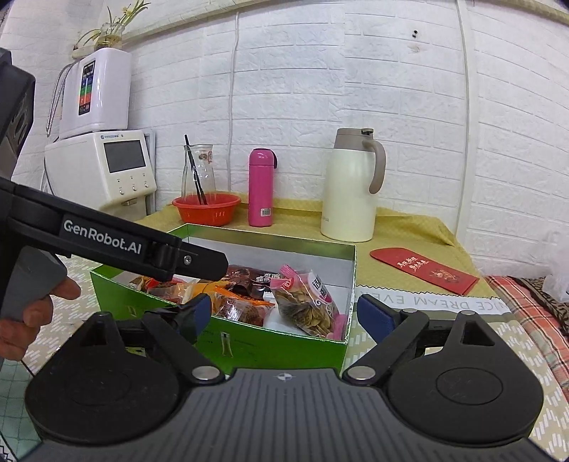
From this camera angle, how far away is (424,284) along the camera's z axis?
0.39 metres

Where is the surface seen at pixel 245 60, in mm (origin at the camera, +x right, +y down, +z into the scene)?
(-115, -502, 659)

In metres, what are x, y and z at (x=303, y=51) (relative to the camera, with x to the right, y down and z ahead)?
(0.051, -0.498, 0.612)

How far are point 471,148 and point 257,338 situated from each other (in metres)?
0.70

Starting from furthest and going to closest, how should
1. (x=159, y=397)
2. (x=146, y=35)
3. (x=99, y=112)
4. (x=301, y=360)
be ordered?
(x=146, y=35), (x=99, y=112), (x=301, y=360), (x=159, y=397)

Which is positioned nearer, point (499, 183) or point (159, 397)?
point (159, 397)

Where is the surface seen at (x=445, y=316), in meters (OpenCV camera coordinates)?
(0.217, 0.115, 0.299)

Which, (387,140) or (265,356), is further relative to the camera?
(387,140)

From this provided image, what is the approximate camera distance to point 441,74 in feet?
1.74

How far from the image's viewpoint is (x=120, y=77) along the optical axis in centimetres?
63.2

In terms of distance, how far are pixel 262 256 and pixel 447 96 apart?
2.069ft

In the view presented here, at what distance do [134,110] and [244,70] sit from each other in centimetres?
45.7

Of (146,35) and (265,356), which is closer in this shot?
(265,356)

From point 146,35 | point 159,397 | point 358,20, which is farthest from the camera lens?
point 146,35

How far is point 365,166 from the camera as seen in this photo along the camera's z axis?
0.56m

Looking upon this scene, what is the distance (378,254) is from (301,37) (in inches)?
24.19

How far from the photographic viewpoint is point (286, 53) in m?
0.62

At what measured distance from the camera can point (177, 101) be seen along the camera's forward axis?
29.39 inches

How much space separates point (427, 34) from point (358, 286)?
2.285ft

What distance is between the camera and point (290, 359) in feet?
0.61

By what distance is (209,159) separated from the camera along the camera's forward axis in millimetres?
647

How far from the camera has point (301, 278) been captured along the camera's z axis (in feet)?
0.78

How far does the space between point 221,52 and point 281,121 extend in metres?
0.31
